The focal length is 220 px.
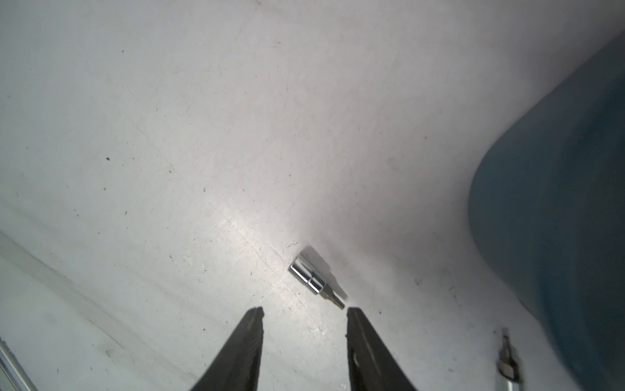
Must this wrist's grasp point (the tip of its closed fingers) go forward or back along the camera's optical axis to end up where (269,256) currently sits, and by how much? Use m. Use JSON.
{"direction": "forward", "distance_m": 0.040}

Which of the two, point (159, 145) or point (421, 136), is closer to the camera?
point (421, 136)

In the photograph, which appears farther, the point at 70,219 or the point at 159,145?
the point at 70,219

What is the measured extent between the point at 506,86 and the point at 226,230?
16.4cm

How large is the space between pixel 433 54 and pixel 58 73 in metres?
0.25

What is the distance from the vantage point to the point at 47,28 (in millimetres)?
159

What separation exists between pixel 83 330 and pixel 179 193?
14.9cm

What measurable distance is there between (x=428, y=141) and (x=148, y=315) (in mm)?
216

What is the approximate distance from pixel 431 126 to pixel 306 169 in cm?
6.7

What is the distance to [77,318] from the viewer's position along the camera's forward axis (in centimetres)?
18.0

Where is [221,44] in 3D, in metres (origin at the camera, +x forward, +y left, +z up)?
(0.130, 0.050, 0.084)

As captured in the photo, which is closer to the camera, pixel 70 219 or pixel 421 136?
pixel 421 136

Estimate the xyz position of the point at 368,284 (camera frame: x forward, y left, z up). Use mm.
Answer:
(124, -35, -47)

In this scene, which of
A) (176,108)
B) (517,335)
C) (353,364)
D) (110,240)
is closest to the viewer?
(353,364)

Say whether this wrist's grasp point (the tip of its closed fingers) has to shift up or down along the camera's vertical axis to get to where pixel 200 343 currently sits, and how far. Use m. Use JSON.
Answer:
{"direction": "down", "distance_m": 0.046}

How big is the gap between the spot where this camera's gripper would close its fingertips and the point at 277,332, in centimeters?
5.7

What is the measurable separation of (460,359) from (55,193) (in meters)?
0.30

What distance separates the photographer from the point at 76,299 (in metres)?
0.18

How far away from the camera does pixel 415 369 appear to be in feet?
0.40

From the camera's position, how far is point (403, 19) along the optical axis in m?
0.11

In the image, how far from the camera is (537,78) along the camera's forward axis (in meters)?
0.10

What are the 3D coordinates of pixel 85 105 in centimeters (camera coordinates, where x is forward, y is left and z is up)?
(15.7, 15.9, 6.1)

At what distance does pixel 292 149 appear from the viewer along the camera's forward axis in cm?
12.6

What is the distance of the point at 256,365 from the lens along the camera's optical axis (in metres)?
0.09

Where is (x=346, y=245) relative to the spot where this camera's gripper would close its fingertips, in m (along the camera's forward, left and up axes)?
(0.029, -0.022, 0.024)

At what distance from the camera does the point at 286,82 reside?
0.405 feet

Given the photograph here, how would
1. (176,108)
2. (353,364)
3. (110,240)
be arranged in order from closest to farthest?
(353,364) → (176,108) → (110,240)
